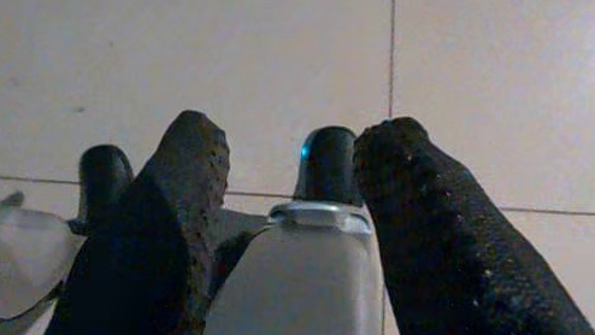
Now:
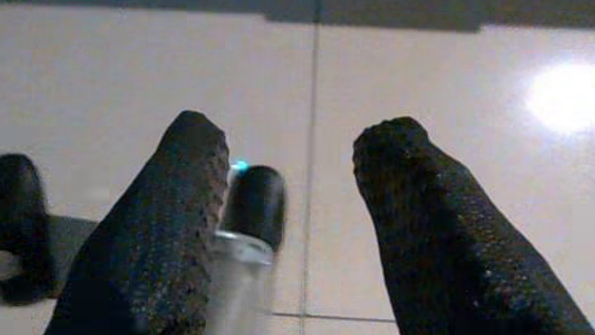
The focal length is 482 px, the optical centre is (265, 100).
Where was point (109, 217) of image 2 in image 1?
on the gripper
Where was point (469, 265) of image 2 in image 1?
on the gripper
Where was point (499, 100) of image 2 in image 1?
out of view
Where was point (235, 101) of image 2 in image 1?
out of view
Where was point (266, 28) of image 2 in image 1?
out of view
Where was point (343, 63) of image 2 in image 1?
out of view
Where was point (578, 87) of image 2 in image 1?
out of view
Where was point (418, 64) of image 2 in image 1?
out of view
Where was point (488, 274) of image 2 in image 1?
on the gripper
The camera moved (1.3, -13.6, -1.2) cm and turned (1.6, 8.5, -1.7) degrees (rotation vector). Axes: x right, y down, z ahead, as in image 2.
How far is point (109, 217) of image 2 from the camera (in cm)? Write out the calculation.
Same point in image 1: it moves with the camera, so can't triangulate
Estimated depth ≈ 7.4 cm
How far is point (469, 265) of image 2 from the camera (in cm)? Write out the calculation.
Same point in image 1: it moves with the camera, so can't triangulate
Estimated depth ≈ 6.3 cm
